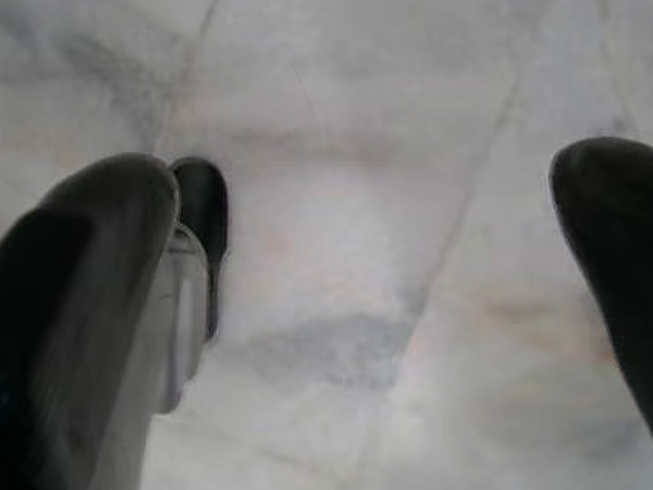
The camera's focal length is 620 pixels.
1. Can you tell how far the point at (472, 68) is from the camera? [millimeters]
Around 641 millimeters.
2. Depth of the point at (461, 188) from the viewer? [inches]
Around 26 inches.
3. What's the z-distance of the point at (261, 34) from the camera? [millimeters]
Around 620 millimeters.
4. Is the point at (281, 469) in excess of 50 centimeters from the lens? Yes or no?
Yes.
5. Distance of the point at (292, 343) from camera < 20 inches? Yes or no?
No.
